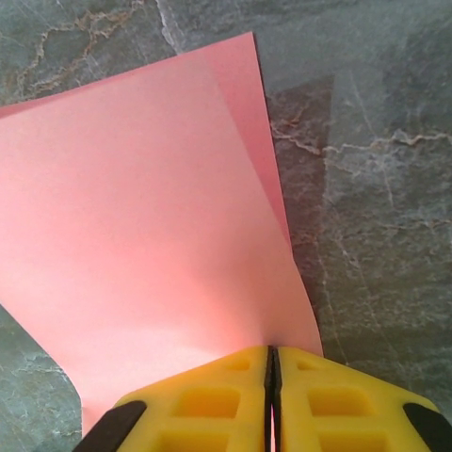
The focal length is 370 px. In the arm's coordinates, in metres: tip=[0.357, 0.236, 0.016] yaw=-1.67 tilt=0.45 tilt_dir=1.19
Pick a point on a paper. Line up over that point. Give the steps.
Paper: at (127, 237)
Spot straight below the gripper: (276, 361)
Error right in the image ≈ -0.039 m
Error up in the image ≈ 0.029 m
Image right, in the arm's axes = (cos(yaw), sin(yaw)) = (cos(-1.67), sin(-1.67)) = (-0.099, -0.995)
Image up, in the arm's axes = (-sin(yaw), cos(yaw)) = (0.995, -0.099)
Move = error right · image right + error up · image up = -0.039 · (-0.099, -0.995) + 0.029 · (0.995, -0.099) = (0.033, 0.036) m
Target = tip + move = (0.357, 0.236) + (0.033, 0.036) = (0.390, 0.272) m
Distance to move = √(0.033² + 0.036²) = 0.049 m
Lined up to begin with (within 0.02 m)? 0.049 ≥ 0.02, so no
